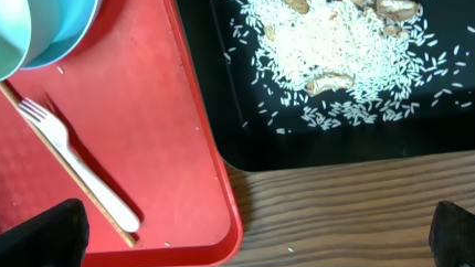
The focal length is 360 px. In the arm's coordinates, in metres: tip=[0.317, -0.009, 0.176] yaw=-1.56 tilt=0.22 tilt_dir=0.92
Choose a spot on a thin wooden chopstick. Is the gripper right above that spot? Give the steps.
Thin wooden chopstick: at (42, 137)
Going straight down, the gripper lands at: (302, 64)
Offset right in the image ≈ -0.238 m
Offset up in the image ≈ -0.082 m
Image right, in the arm's axes = (cos(yaw), sin(yaw)) = (cos(-1.56), sin(-1.56)) = (0.011, -1.000)
Image up, in the arm's axes = (-sin(yaw), cos(yaw)) = (1.000, 0.011)
Move = offset right × image right + offset up × image up = -0.238 × (0.011, -1.000) + (-0.082) × (1.000, 0.011) = (-0.085, 0.237) m
Goal = tip + move = (0.317, -0.009) + (-0.085, 0.237) = (0.232, 0.228) m
Distance to move = √((-0.085)² + 0.237²) = 0.252 m
Lined up (within 0.02 m)? 0.252 ≥ 0.02, so no
